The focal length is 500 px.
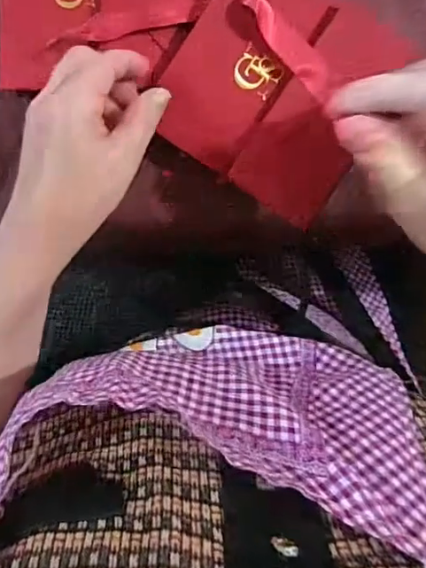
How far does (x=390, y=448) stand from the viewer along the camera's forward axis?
256 millimetres

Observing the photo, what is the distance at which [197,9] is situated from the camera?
0.993 ft

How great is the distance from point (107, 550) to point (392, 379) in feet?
0.577

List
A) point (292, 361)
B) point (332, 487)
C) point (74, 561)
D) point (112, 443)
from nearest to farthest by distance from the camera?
point (74, 561), point (332, 487), point (112, 443), point (292, 361)

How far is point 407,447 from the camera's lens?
261 millimetres

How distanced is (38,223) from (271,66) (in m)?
0.181

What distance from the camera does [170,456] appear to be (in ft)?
0.788

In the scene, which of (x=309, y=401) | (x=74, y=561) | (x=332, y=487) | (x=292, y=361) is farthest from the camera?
(x=292, y=361)

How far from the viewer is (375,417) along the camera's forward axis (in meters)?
0.275

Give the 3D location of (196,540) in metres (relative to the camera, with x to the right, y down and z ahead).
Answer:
(-0.008, 0.096, 0.210)

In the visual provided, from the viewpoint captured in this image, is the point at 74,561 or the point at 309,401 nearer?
the point at 74,561

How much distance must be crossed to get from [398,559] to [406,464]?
1.82 inches

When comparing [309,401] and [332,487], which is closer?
[332,487]

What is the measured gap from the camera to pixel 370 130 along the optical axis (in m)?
0.260

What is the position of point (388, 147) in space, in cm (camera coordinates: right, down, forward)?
(8.8, -7.1, 26.2)

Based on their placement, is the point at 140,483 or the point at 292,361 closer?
the point at 140,483

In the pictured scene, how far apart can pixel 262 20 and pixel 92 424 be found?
0.834 feet

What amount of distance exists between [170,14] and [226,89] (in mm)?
65

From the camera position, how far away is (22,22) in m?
0.303

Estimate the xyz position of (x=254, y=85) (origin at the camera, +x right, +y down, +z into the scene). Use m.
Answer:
(0.027, -0.131, 0.319)

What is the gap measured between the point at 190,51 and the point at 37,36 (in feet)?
0.346

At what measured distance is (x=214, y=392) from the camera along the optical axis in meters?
0.269

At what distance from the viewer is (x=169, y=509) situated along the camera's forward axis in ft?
0.715
